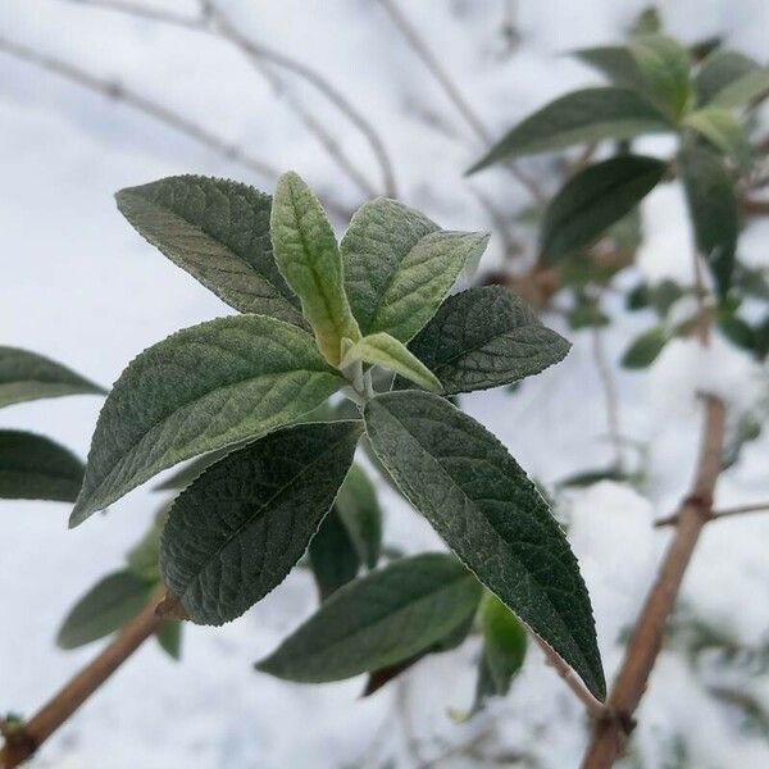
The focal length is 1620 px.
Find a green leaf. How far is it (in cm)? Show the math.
Pixel: (487, 519)
Edges: (387, 394), (603, 696)
Span in pixels = √((603 - 387)² + (696 - 394)²) = 371 px
Actual span ≈ 6.7 cm
Depth = focal length · actual span / span in pixels = 1620 · 6.7 / 371 = 29.3 cm
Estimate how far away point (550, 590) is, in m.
0.290
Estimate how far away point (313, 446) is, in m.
0.321
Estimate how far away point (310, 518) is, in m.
0.316
